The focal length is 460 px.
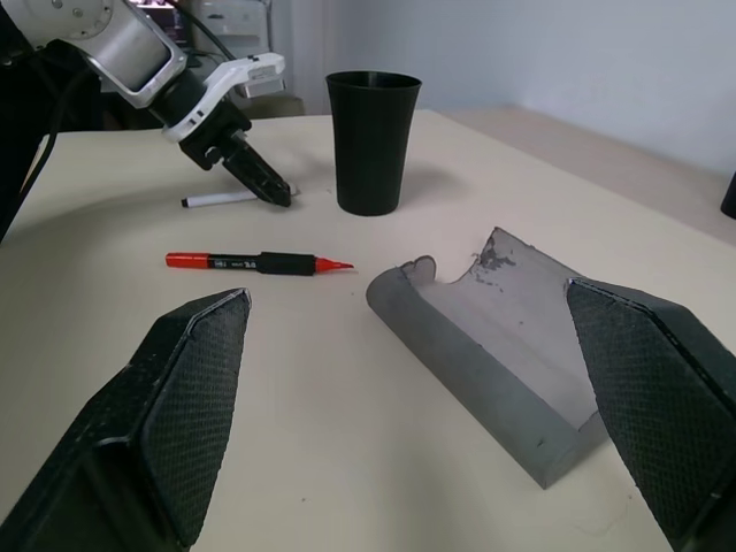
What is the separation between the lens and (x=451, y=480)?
0.195 meters

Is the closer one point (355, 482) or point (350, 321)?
point (355, 482)

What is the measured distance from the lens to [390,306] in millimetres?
272

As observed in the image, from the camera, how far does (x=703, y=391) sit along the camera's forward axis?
0.061 metres

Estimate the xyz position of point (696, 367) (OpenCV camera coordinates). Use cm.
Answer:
(4.7, 1.3, 6.3)

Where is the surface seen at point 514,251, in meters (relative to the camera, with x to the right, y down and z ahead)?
(0.105, -0.017, 0.315)

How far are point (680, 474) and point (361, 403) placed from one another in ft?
0.578

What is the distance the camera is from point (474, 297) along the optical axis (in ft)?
1.020

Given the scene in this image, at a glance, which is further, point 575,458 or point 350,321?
point 350,321

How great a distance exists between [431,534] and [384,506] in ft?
0.069

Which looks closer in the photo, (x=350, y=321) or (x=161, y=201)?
(x=350, y=321)

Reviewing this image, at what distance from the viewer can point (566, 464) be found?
0.194 m

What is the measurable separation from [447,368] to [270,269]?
150 mm

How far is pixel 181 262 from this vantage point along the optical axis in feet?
1.072

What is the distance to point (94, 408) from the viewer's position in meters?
0.059

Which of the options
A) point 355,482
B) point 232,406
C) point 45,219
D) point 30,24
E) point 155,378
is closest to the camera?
point 155,378

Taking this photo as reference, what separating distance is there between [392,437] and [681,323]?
0.162m

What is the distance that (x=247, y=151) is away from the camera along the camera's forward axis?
15.39 inches

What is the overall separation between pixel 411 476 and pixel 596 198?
0.399 meters

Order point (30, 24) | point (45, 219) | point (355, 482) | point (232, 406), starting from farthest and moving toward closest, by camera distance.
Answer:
point (45, 219), point (30, 24), point (355, 482), point (232, 406)

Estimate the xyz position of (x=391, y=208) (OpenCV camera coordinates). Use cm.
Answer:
(2.6, -6.1, 42.1)

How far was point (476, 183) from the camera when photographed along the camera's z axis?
19.46 inches
